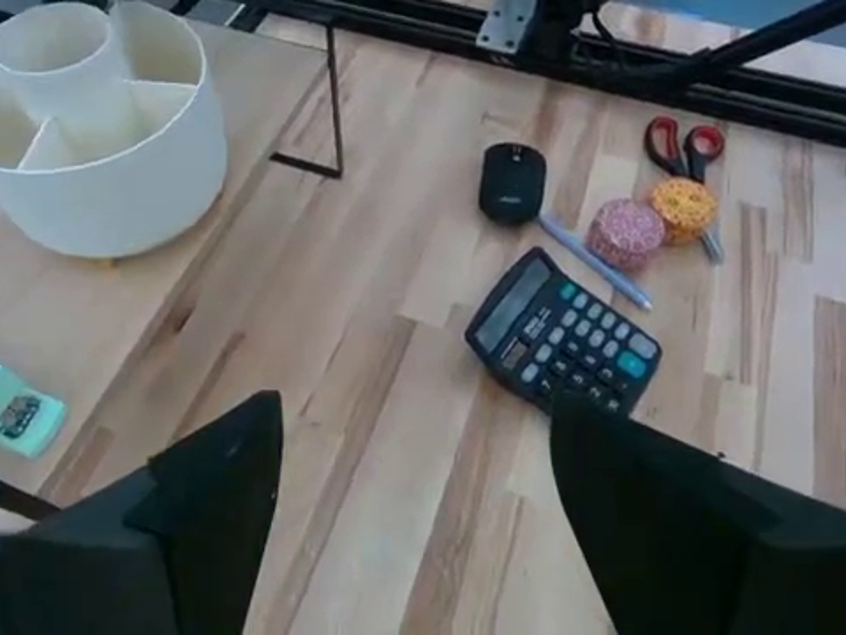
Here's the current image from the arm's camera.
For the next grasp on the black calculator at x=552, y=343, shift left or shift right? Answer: right
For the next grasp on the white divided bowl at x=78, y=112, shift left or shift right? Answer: left
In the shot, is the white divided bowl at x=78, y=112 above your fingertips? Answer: yes
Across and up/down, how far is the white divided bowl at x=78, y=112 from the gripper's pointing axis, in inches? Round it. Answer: left: 7; up: 2
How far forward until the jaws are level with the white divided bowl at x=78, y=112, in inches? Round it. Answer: 9
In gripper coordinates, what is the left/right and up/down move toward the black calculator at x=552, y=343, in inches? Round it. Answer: right: 6; down: 5
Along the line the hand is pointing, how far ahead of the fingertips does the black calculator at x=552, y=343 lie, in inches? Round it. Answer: 13
